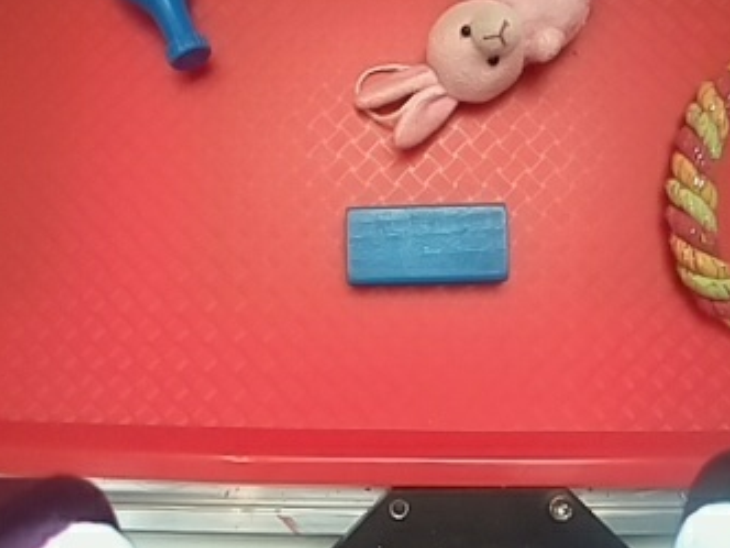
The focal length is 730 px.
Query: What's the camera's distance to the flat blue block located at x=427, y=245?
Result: 289 mm.
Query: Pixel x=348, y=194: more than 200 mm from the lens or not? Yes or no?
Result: Yes.
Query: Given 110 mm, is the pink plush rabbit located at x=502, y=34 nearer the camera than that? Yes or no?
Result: No.
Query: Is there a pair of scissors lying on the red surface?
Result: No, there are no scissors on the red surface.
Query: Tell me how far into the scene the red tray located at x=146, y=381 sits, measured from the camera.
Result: 299 mm.
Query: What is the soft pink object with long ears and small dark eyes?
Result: A plush rabbit
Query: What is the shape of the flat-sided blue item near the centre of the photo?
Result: Rectangular
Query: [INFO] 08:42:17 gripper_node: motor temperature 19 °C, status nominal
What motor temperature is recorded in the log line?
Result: 19 °C
